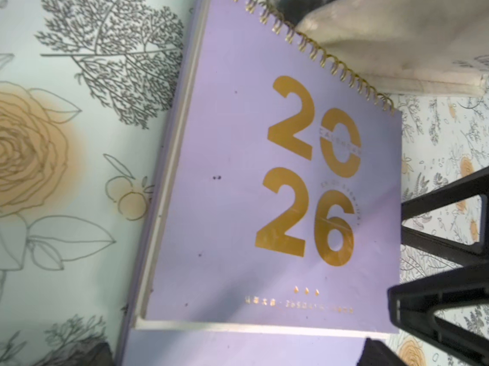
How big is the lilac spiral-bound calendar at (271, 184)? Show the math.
Actual size ≈ 13.6 cm
Opposite edges: (263, 332), (281, 21)
Size in pixels = √((281 - 263)² + (332 - 21)²) = 312 px
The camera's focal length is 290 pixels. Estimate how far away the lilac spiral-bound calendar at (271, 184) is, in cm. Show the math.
Distance from the camera = focal length · actual size / size in pixels = 290 · 13.6 / 312 = 12.6 cm
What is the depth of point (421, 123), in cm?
26.4
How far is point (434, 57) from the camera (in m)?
0.197
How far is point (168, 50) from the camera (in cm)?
13.0
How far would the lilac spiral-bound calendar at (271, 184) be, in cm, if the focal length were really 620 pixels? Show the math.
Distance from the camera = focal length · actual size / size in pixels = 620 · 13.6 / 312 = 27.0 cm
